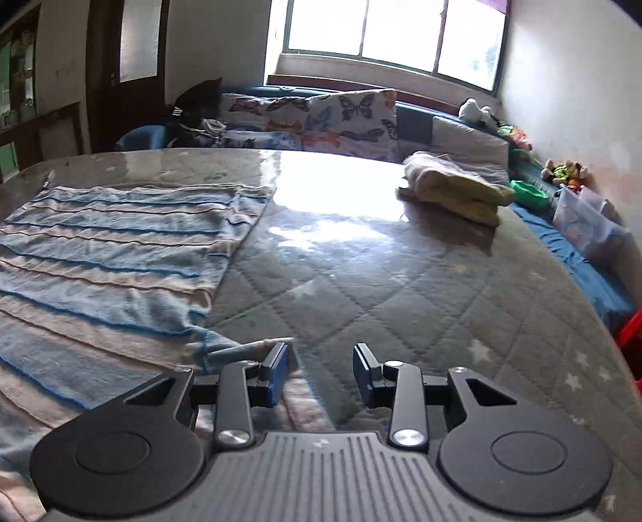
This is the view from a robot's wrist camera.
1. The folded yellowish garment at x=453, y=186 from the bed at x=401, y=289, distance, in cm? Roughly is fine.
Somewhere around 21 centimeters.
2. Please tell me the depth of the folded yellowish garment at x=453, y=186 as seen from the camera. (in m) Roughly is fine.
About 0.36 meters from the camera.
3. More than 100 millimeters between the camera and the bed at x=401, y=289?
Yes.
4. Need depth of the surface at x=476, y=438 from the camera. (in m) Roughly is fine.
Depth: 0.05 meters.
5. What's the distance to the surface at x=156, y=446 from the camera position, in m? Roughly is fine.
It's roughly 0.05 meters from the lens.
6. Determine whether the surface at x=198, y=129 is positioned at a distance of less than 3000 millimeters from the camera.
Yes.
